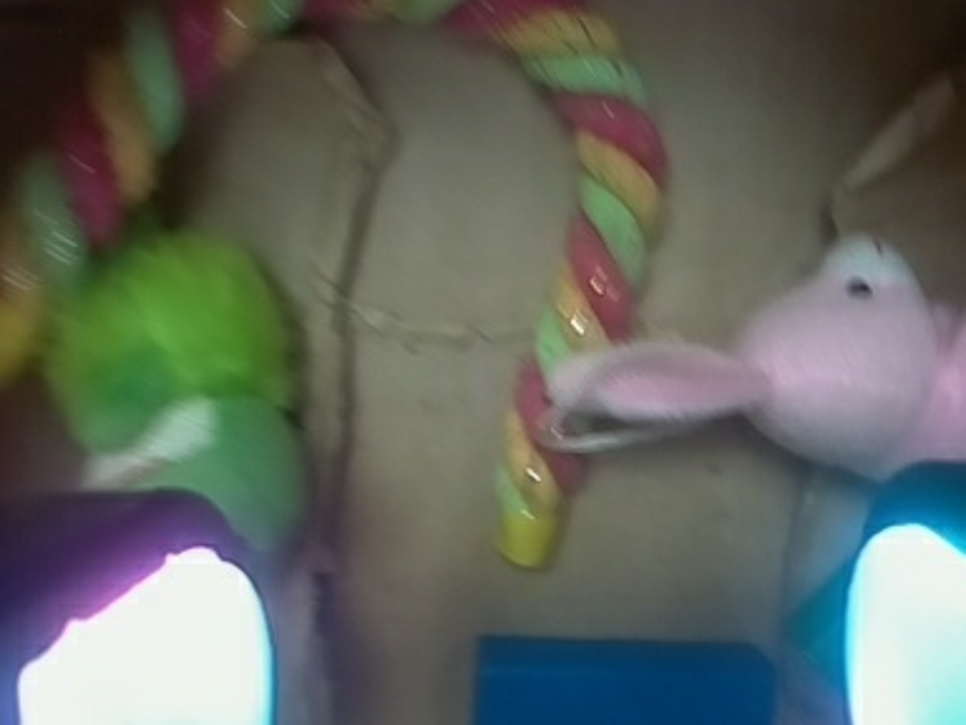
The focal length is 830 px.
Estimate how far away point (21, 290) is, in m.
0.157
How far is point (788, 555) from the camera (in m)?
0.181
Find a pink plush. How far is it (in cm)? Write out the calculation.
Position in the image: (866, 378)
Endpoints: (815, 459), (855, 236)
Apparent size = sqrt((855 - 815)^2 + (459 - 236)^2) = 227 px
Physical size ≈ 4.1 cm
Distance from the camera = focal length * physical size / apparent size = 830 * 4.1 / 227 = 15.0 cm
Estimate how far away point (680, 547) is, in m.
0.180
